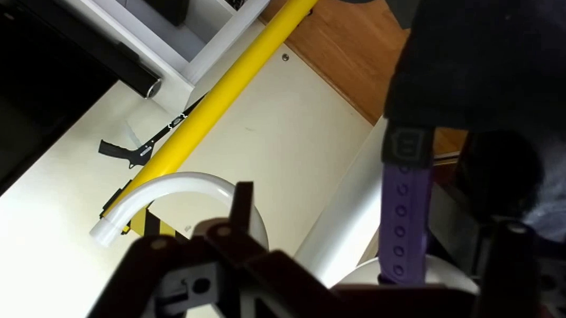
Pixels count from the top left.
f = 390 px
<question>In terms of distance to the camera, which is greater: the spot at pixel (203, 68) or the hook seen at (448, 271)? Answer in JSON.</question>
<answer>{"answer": "spot at pixel (203, 68)"}</answer>
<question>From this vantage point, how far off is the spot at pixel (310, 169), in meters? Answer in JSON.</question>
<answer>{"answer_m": 1.75}</answer>
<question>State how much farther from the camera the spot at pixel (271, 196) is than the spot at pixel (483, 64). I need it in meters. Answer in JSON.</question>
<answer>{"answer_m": 1.51}</answer>
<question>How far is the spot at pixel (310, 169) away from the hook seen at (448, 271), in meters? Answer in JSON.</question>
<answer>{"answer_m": 1.59}</answer>
